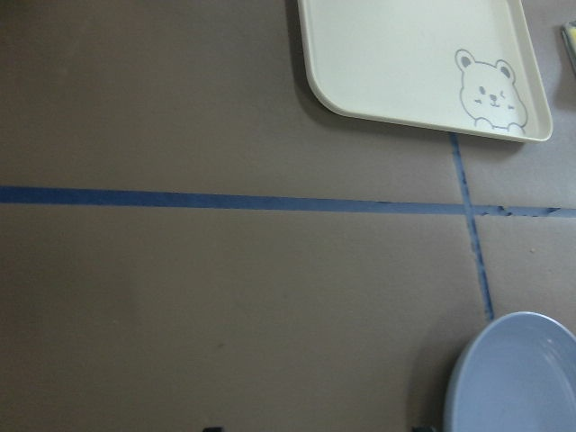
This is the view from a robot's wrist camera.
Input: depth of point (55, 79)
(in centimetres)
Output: Roughly 26.1 centimetres.
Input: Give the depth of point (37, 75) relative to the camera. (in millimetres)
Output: I'd estimate 257 millimetres.
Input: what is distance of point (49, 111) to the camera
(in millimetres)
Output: About 255 millimetres.
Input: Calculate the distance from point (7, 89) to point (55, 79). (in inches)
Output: ~1.1 inches
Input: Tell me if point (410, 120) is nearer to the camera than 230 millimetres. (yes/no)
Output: no
